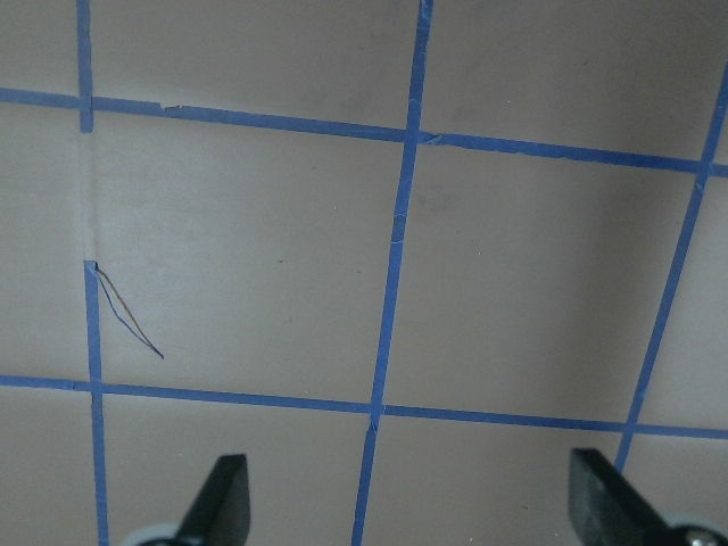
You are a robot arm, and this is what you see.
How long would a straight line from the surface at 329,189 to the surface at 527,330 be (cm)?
Estimated: 21.0 centimeters.
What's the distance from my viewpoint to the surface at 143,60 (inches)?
Roughly 15.2 inches.
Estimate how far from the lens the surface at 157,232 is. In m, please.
It's about 0.425 meters away.
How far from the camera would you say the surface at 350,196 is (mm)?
I'd say 422 millimeters.
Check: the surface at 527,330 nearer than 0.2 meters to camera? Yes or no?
No.
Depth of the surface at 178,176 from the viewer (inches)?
Looks like 16.2 inches.
